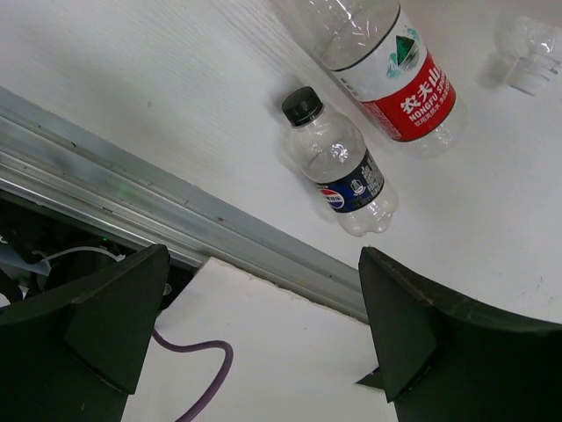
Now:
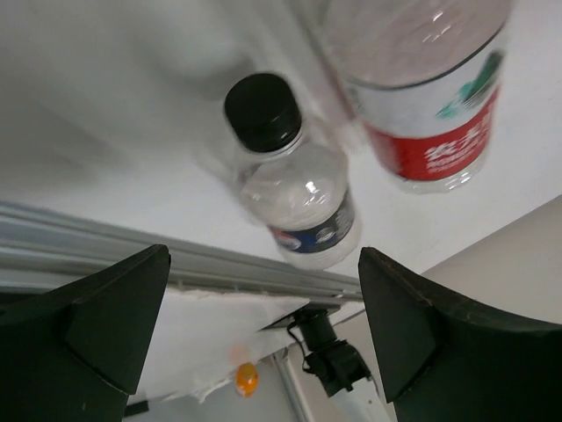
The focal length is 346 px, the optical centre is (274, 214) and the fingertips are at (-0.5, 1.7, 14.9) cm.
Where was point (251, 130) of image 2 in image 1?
[292, 111]
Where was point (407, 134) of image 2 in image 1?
[380, 95]
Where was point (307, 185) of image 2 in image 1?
[332, 144]
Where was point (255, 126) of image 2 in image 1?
[294, 107]
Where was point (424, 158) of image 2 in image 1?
[404, 113]
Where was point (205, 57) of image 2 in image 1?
[270, 88]
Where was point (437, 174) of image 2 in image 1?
[424, 127]
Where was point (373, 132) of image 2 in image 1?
[367, 106]
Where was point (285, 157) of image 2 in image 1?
[315, 127]
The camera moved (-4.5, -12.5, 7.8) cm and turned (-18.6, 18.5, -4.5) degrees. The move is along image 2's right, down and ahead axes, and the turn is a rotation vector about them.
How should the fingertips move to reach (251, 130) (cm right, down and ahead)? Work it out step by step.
Same point in image 1: (292, 111)
Lens distortion: small
Corrected for the turn = (292, 111) rotated by (18.6, -18.5, 4.5) degrees = (185, -40)
Parallax in y = -40 - 130 = -170 px
Pixels from centre = -40 - 214 = -254 px
Depth = (focal length * move down - pixels from centre * move ahead) / parallax = (346 * (-12.5) - (-254) * 7.8) / (-170) = (-4325 - (-1981.2)) / (-170) = -2343.8 / (-170) = 13.8 cm
Right of the camera = (x - centre x) * depth / focal length = (251 - 274) * 13.8 / 346 = -0.9 cm
Down from the camera = (y - centre y) * depth / focal length = (130 - 214) * 13.8 / 346 = -3.4 cm
From the fingertips = (right, down, depth) - fingertips = (-0.9, -3.4, 13.8) - (-0.5, 1.7, 14.9) = (-0.4, -5.1, -1.1) cm
If I closed now, would that point be between the fingertips? no
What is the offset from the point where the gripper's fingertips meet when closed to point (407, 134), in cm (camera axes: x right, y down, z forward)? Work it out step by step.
Same point in image 1: (380, 95)
Lens distortion: small
Corrected for the turn = (380, 95) rotated by (18.6, -18.5, 4.5) degrees = (287, -35)
Parallax in y = -35 - 134 = -169 px
Pixels from centre = -35 - 214 = -249 px
Depth = (focal length * move down - pixels from centre * move ahead) / parallax = (346 * (-12.5) - (-249) * 7.8) / (-169) = (-4325 - (-1942.2)) / (-169) = -2382.8 / (-169) = 14.1 cm
Right of the camera = (x - centre x) * depth / focal length = (407 - 274) * 14.1 / 346 = 5.4 cm
Down from the camera = (y - centre y) * depth / focal length = (134 - 214) * 14.1 / 346 = -3.3 cm
From the fingertips = (right, down, depth) - fingertips = (5.4, -3.3, 14.1) - (-0.5, 1.7, 14.9) = (5.9, -5.0, -0.8) cm
If I closed now, would that point be between the fingertips? no
